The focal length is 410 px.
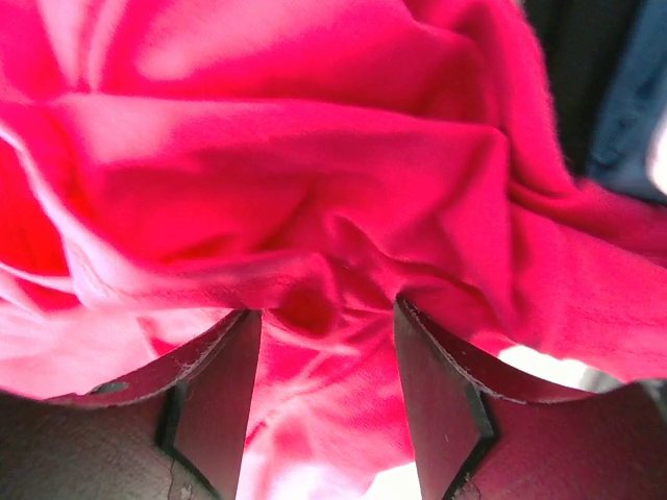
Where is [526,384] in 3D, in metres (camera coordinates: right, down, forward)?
(0.035, 0.024, 0.073)

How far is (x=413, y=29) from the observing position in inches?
3.88

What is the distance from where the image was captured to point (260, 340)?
0.464 feet

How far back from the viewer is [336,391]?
0.492 ft

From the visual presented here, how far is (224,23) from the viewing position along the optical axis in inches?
3.97

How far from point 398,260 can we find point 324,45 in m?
0.06

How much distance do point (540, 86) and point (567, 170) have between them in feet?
0.08

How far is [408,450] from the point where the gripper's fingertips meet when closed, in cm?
6.3

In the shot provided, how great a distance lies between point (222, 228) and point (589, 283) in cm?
10.5

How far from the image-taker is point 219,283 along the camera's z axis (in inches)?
4.86

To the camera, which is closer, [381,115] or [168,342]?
[381,115]

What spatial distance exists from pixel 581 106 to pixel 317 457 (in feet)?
0.49

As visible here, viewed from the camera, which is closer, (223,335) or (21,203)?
(223,335)

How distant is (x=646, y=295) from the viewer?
0.11m

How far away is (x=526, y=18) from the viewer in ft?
0.33

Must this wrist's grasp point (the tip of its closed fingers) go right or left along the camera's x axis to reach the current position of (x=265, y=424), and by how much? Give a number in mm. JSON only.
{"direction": "left", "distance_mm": 25}

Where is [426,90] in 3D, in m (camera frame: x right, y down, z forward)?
(0.025, -0.043, 0.108)

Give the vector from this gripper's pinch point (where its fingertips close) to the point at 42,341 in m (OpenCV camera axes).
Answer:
(-0.108, 0.014, 0.005)

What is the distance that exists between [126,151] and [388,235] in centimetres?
7.8

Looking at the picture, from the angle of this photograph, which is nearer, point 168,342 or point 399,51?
point 399,51

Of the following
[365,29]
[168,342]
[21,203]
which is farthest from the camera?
[168,342]

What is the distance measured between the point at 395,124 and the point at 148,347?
0.394 ft

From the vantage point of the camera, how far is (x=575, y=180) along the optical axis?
0.11 meters

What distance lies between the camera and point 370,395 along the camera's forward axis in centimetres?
14.8

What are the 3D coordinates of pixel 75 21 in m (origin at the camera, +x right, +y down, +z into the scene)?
(-0.068, -0.061, 0.106)

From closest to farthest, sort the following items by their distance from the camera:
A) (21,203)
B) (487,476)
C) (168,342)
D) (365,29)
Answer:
1. (487,476)
2. (365,29)
3. (21,203)
4. (168,342)

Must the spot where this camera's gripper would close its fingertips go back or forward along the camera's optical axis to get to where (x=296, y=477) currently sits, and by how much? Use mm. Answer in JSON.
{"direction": "forward", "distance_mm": 23}
